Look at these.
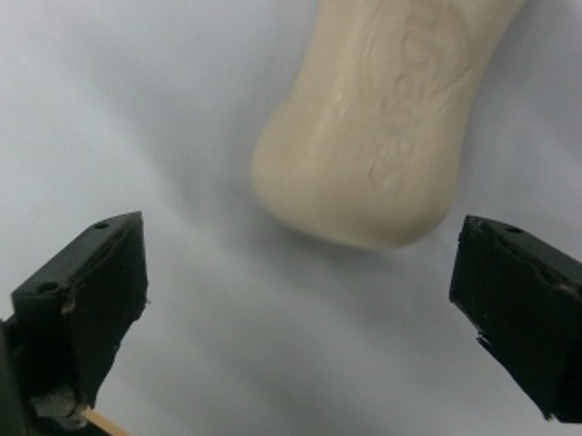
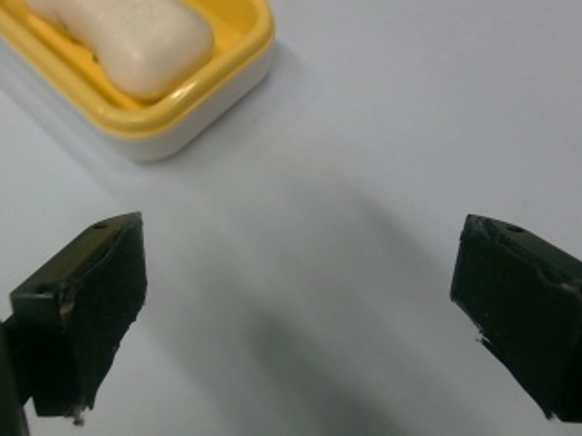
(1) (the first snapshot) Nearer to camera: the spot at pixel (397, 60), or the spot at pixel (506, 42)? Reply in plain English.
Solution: Of the two, the spot at pixel (397, 60) and the spot at pixel (506, 42), the one nearest the camera is the spot at pixel (397, 60).
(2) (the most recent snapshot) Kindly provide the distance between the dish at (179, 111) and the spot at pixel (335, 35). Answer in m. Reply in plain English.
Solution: A string stretched from the dish at (179, 111) to the spot at pixel (335, 35) would measure 0.115m.
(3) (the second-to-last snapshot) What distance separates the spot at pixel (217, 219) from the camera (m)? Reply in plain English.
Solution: The camera sees the spot at pixel (217, 219) at a depth of 0.129m.
